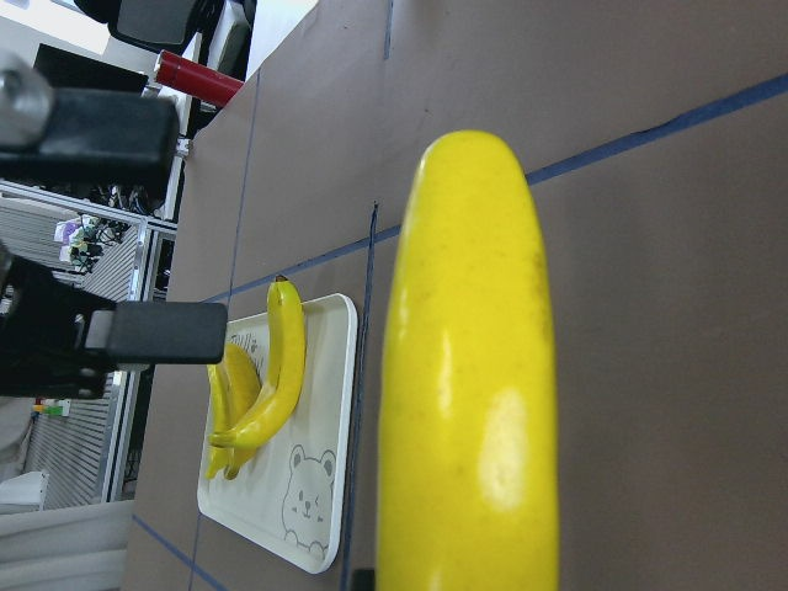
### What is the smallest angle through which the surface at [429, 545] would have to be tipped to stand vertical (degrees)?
65

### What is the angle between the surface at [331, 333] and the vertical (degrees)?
89

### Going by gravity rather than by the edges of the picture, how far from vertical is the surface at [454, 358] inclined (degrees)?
42

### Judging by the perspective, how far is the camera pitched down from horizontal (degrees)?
34

